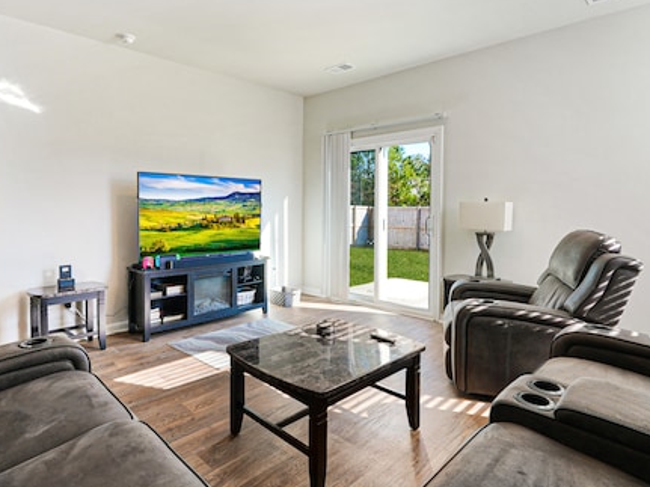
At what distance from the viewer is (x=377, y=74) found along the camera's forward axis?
4.53 m

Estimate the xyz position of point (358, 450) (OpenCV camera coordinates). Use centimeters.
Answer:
(15, 101, 207)

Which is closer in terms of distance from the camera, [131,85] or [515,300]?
[515,300]

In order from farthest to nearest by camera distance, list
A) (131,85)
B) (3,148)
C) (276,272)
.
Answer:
(276,272)
(131,85)
(3,148)

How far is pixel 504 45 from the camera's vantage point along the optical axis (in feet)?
12.2

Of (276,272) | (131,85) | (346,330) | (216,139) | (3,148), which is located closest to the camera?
(346,330)

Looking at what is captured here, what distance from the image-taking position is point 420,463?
2.00 m

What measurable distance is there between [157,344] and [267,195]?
231 centimetres

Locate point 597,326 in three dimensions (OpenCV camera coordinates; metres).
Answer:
(1.42, 0.42, 2.26)

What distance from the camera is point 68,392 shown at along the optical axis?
1.48 m

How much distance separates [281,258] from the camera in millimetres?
5296

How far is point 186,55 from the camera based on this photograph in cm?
377

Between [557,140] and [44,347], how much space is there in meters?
3.95

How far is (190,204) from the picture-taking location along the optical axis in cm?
390

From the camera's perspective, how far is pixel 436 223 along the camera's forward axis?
14.1 feet

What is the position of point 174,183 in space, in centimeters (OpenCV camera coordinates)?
(-148, -59, 375)

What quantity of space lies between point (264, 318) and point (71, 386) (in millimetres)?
2829

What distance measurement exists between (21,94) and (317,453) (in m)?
3.49

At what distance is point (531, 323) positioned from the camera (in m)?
2.40

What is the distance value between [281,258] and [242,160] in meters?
1.40

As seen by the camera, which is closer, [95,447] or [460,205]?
[95,447]

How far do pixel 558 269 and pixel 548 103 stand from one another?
64.0 inches

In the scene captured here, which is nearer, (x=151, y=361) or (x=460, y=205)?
(x=151, y=361)
